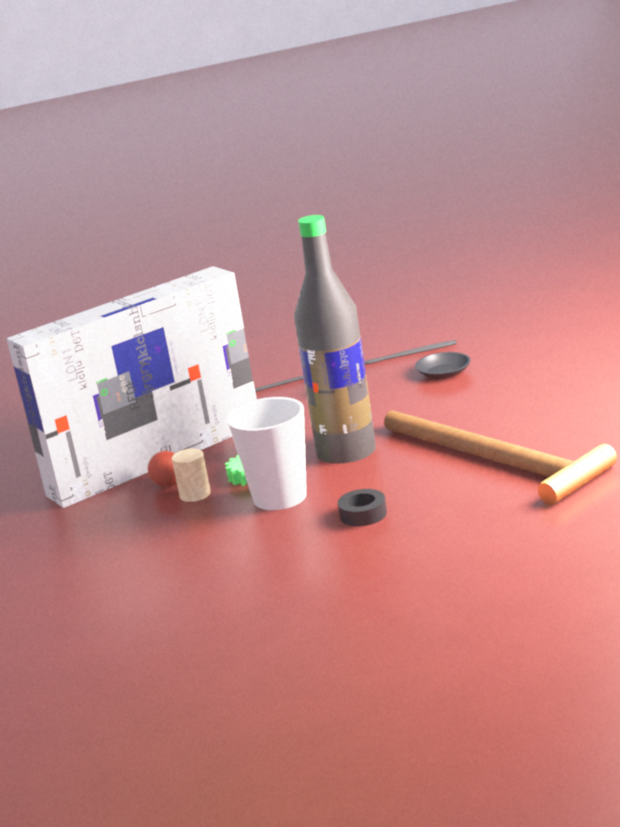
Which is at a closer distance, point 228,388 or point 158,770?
point 158,770

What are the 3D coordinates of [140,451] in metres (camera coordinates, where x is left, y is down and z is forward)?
(0.215, 0.047, 1.731)

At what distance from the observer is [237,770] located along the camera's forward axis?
116.8 centimetres

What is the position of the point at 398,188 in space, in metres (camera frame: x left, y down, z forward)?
(-0.183, -0.466, 2.841)

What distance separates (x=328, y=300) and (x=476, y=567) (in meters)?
0.382

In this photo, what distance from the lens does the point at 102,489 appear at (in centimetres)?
171.2

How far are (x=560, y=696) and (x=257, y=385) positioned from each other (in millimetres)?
868

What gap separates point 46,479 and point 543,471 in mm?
610

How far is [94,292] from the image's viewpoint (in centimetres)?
248.8

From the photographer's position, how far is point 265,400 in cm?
162.2

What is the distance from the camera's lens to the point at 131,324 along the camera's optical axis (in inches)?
66.09

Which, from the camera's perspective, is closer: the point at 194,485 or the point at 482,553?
the point at 482,553

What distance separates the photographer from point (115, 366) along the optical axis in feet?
5.510

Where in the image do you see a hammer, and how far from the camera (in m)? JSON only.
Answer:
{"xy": [511, 455], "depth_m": 1.595}

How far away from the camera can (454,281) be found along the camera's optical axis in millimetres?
2250

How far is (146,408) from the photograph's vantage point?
5.645 feet

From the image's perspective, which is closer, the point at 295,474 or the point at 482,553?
the point at 482,553

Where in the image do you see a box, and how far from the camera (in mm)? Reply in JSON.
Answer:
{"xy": [132, 382], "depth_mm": 1700}

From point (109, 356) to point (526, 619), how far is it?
63.5 cm
